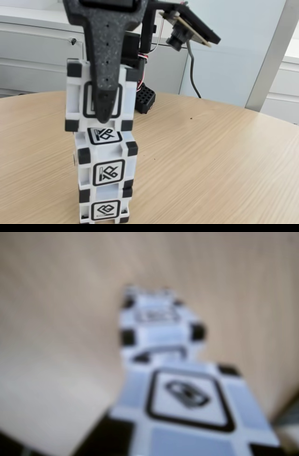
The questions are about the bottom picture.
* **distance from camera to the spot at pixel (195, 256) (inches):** 5.3
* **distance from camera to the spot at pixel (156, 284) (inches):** 5.8
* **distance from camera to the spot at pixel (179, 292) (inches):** 5.9
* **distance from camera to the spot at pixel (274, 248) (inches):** 4.9
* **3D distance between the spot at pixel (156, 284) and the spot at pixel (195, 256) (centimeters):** 5.3
